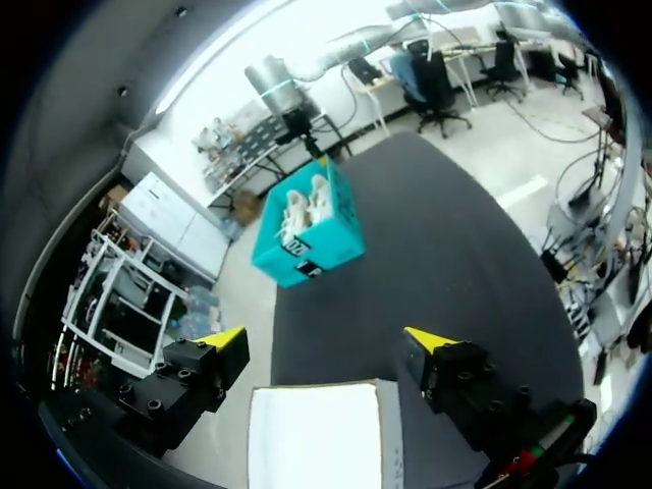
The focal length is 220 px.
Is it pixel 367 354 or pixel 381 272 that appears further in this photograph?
pixel 381 272

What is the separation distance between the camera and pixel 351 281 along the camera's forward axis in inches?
21.54

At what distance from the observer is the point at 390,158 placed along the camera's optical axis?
786mm

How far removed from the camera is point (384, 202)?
25.76 inches

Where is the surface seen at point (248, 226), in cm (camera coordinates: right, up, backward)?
(-130.1, 39.3, -335.1)

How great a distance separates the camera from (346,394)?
28.7 cm

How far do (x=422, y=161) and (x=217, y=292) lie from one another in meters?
2.873

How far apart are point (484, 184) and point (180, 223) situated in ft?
11.769

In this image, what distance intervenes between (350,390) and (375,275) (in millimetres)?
292

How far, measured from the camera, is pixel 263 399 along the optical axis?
35.8cm

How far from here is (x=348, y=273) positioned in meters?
0.570

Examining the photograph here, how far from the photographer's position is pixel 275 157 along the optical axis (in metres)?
3.171

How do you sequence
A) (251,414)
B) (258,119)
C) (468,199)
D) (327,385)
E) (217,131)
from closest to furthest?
(327,385) → (251,414) → (468,199) → (258,119) → (217,131)

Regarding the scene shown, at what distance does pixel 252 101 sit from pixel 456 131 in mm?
2507

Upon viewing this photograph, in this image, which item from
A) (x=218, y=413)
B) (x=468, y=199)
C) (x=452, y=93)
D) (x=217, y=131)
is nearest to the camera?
(x=468, y=199)

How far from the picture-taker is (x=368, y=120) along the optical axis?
2778mm

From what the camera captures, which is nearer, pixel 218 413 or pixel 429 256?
pixel 429 256

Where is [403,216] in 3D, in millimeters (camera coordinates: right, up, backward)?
(215, 96, -573)

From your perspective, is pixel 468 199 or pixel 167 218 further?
pixel 167 218

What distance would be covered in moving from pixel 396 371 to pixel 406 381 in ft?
0.100

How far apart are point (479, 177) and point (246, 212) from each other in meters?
3.179

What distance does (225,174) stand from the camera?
9.954ft

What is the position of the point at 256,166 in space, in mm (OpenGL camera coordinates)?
(-1087, 1285, -2986)
